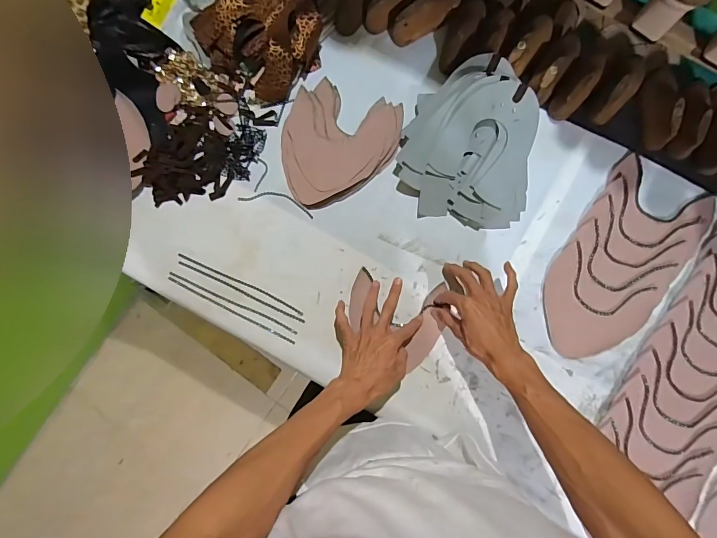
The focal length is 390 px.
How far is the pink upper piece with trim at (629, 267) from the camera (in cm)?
62.4
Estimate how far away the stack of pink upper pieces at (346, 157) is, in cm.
66.0
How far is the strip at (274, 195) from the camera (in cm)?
66.7
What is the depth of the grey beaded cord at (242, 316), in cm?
64.1
